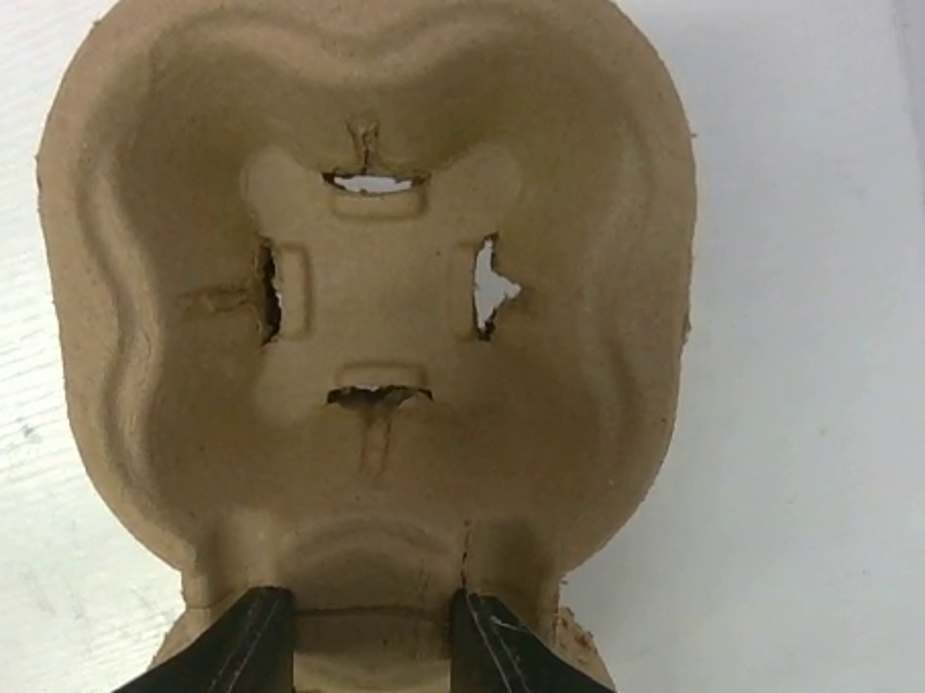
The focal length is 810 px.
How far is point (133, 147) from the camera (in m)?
0.125
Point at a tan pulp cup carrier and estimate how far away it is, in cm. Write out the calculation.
Location: (304, 416)
Edges: (88, 468), (657, 468)
Apparent span = 657 − 88 = 569 px
True span ≈ 9.7 cm
Depth = focal length × true span / apparent span = 810 × 9.7 / 569 = 13.8 cm
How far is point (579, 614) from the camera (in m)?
0.247
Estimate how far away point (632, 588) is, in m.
0.245
